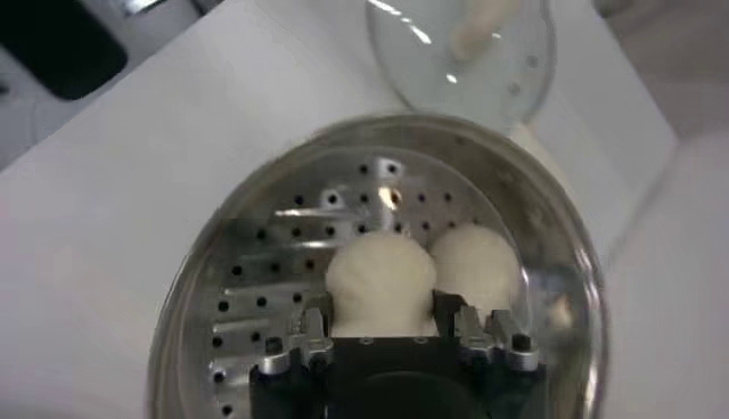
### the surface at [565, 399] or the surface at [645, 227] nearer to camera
The surface at [565, 399].

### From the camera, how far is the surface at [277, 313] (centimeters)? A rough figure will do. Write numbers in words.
Twenty-six centimetres.

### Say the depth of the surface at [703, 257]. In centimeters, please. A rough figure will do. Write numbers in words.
Forty-seven centimetres.

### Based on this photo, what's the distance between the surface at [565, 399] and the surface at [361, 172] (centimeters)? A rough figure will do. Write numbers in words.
Twenty-three centimetres.

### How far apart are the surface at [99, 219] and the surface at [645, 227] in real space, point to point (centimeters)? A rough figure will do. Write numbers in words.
Seventy-one centimetres.

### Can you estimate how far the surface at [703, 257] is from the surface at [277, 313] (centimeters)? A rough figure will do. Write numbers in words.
Fifty-four centimetres.

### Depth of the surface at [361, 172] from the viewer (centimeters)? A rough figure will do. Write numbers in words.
Twenty-eight centimetres.

